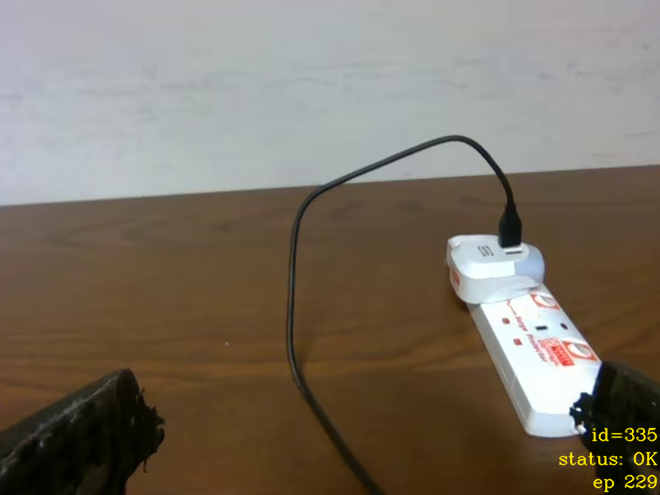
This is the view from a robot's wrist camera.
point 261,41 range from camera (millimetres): 533
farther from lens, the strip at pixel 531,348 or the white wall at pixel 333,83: white wall
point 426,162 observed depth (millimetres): 614
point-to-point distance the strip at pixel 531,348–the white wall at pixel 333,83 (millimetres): 401
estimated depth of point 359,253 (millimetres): 461
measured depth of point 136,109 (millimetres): 573
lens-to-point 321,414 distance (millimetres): 295
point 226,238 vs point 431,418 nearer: point 431,418
